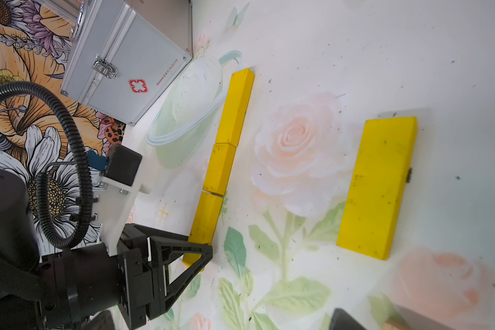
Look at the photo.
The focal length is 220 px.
Prompt: What distance along the pointing axis separates the jaws from the spare yellow block at 376,187?
A. 3.9 cm
B. 1.9 cm
C. 7.9 cm
D. 1.0 cm
Response: C.

Prompt: How much lateral travel brings the tool tip in line with the spare yellow block at 376,187?
A. left 10.9 cm
B. right 10.9 cm
Response: B.

